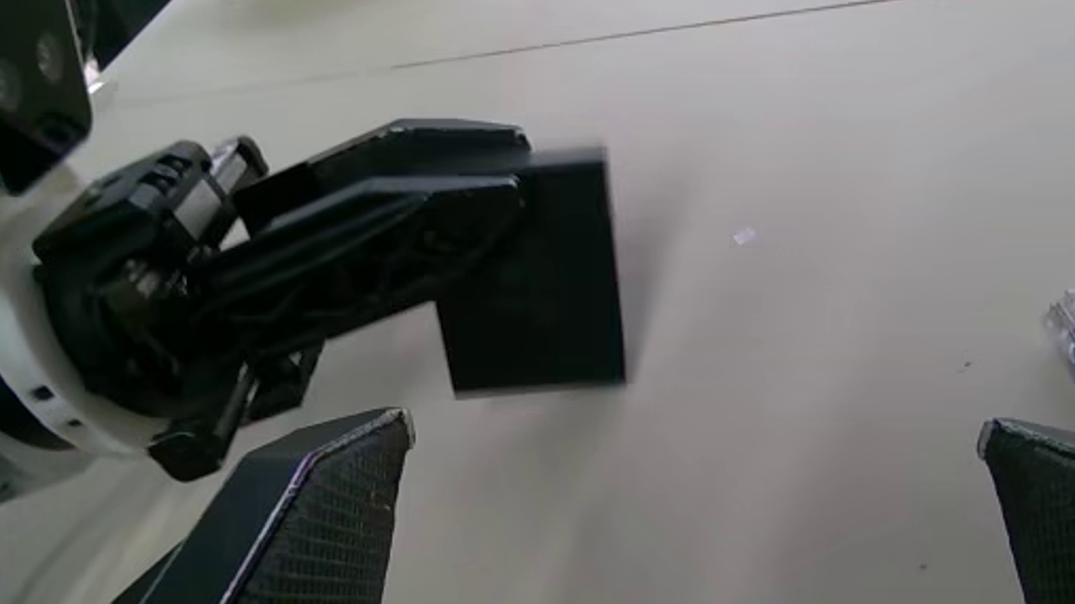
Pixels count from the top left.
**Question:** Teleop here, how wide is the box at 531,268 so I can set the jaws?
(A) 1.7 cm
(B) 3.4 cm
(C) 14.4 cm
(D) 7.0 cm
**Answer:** B

